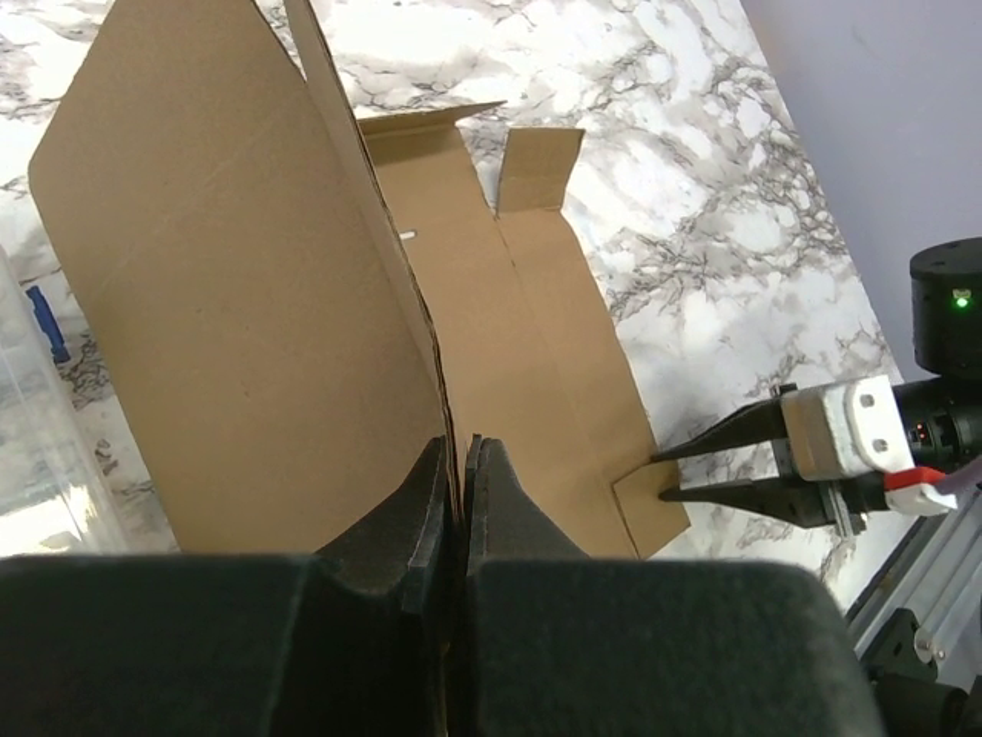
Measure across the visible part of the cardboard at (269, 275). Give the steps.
Actual size ≈ 31.2 cm
Opposite edges: (65, 273), (593, 280)
Size in the image = √((593 - 65)² + (280 - 273)²) = 528 px
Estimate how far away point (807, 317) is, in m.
0.57
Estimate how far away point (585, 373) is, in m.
0.42
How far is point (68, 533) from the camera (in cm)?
24.7
